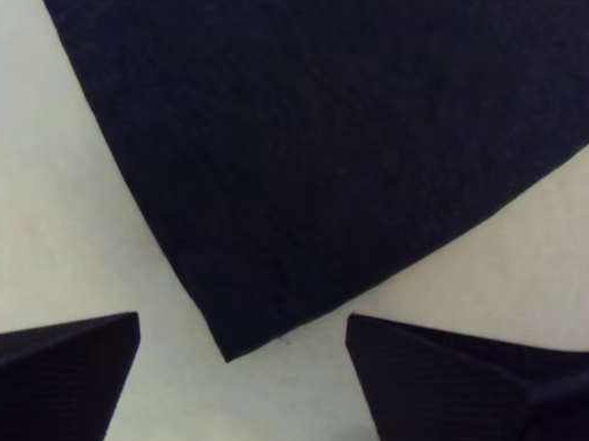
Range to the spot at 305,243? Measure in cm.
14.8 centimetres
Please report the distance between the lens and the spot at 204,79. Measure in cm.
13.5 centimetres
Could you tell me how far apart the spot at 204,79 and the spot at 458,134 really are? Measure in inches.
3.9 inches
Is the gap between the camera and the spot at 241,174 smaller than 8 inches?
Yes
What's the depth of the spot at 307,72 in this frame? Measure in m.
0.137 metres
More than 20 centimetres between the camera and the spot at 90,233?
No
